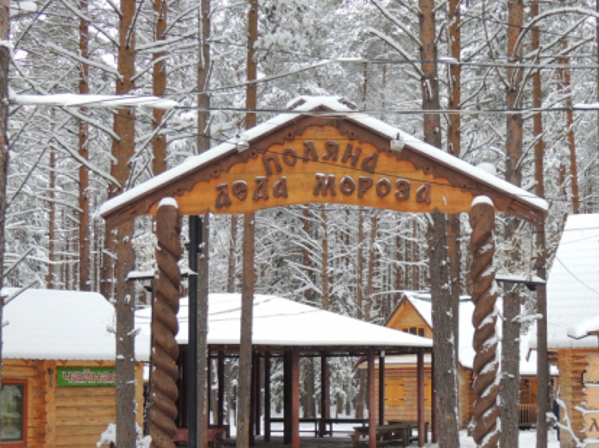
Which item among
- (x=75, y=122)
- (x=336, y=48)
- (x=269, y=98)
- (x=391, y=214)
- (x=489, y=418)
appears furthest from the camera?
(x=391, y=214)

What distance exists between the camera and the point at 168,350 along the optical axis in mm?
9864

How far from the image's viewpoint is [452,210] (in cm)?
1029

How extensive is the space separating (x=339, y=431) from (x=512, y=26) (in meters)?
29.9

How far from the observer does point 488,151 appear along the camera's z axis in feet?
90.1

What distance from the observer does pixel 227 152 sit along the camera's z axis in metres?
10.1

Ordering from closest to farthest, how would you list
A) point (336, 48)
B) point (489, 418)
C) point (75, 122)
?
point (489, 418) < point (75, 122) < point (336, 48)

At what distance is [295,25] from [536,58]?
4.64 m

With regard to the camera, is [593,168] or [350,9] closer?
[350,9]

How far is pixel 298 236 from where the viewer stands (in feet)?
122

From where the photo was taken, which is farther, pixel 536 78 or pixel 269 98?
pixel 269 98

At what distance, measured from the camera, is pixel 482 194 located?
1006 centimetres

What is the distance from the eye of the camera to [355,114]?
9969 millimetres

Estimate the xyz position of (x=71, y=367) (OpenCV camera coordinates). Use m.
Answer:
(-4.99, 3.19, 20.99)

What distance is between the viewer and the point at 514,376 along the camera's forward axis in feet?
48.8

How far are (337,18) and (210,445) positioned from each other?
16.5 metres

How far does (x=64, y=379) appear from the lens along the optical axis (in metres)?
20.9

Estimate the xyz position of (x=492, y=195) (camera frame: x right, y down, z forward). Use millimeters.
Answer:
(2109, -312, 10049)

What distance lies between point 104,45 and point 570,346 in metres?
13.4

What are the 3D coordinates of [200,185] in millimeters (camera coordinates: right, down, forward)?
(-1055, -406, 10242)

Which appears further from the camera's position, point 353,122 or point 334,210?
point 334,210

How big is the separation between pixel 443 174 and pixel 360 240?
98.5 feet

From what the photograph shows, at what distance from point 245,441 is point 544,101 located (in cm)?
1194
